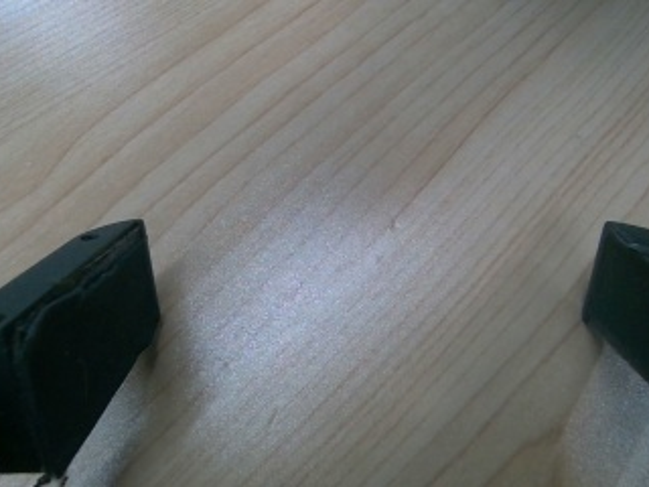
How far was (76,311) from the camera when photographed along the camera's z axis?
0.208 ft

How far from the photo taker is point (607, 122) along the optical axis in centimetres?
11.7

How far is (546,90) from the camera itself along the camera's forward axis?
0.398ft

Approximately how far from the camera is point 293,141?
0.12m

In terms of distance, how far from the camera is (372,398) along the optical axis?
0.09 m

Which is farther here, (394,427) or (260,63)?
(260,63)

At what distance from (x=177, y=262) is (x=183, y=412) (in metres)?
0.03

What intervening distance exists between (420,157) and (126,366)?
8.2 centimetres

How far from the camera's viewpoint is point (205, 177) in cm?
11.2

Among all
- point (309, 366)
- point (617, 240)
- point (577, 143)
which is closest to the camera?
point (617, 240)

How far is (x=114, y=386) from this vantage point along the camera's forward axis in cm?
7.4

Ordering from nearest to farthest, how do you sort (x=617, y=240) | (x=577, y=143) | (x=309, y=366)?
(x=617, y=240) → (x=309, y=366) → (x=577, y=143)

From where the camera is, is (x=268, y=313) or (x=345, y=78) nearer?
(x=268, y=313)

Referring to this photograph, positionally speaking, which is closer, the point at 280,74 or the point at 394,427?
the point at 394,427

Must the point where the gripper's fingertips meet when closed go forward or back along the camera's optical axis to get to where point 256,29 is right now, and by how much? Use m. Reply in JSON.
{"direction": "forward", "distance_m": 0.020}

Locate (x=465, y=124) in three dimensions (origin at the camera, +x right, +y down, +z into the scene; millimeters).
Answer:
(38, -32, 117)

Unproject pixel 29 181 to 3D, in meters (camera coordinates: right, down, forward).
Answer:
(-0.074, -0.015, 0.113)

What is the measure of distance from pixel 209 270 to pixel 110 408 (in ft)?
0.11

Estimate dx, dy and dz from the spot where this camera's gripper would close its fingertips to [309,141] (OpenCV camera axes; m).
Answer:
(-0.018, -0.029, 0.005)

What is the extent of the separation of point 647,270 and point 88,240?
0.305ft

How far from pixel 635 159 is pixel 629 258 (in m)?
0.06

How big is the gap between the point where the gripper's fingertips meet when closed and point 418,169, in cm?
2.3

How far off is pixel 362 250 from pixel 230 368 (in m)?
0.04

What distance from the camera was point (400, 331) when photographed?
0.10 m

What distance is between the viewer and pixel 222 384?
9.3 centimetres

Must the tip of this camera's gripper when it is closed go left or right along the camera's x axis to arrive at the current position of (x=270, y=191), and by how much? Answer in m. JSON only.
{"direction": "left", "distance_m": 0.028}

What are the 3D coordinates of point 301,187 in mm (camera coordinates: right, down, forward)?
(-6, -14, 111)
